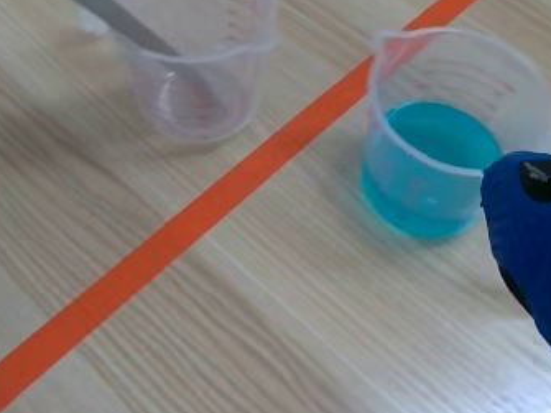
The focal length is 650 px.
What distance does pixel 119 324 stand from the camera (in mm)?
335

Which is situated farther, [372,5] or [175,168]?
[372,5]

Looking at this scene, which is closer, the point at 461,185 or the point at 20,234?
the point at 461,185

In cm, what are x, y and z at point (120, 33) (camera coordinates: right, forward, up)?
(-8.0, 32.9, 9.0)

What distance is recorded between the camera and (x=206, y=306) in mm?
343

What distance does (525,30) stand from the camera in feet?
1.507

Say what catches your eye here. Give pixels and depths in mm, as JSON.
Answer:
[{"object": "blue cup", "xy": [443, 135], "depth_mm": 372}]

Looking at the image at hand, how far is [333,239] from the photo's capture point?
0.367m

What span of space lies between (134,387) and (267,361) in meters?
0.066

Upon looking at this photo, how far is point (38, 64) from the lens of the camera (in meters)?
0.418

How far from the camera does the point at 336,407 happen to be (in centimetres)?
32.2

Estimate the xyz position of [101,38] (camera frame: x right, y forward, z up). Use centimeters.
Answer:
(-11.9, 43.2, 11.4)

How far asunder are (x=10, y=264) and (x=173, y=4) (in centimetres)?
17.4

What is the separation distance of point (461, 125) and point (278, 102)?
11.6cm

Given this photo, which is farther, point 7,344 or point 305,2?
point 305,2

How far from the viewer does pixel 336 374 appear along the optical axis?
1.081 feet

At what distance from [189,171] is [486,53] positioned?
0.180 metres

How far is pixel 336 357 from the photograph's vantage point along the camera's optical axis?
1.095ft
